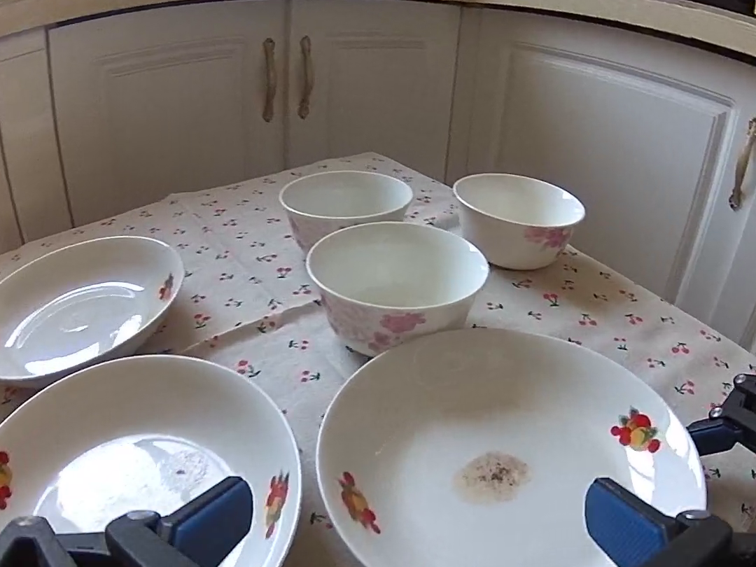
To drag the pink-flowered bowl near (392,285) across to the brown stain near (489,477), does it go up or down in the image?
Down.
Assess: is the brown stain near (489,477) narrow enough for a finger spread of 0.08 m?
Yes.
